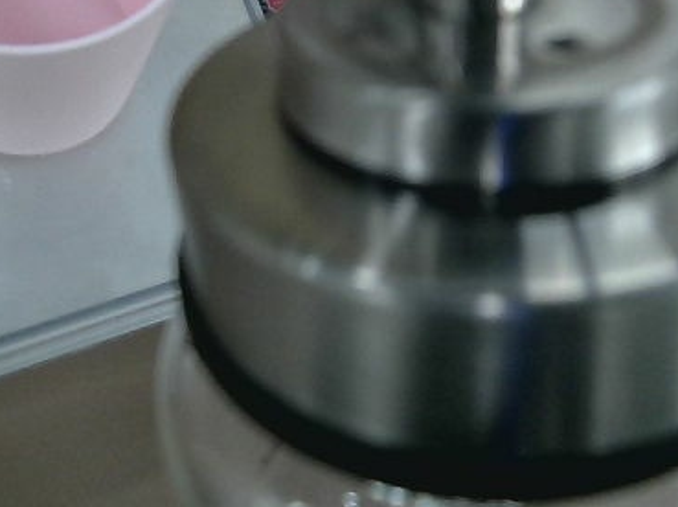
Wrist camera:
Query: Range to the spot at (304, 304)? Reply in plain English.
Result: It's 0.228 meters away.
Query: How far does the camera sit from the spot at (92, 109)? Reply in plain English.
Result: It's roughly 0.217 meters from the lens.
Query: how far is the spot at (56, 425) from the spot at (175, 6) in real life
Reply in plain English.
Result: Looks like 0.135 meters.
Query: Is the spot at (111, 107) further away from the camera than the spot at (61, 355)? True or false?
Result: false
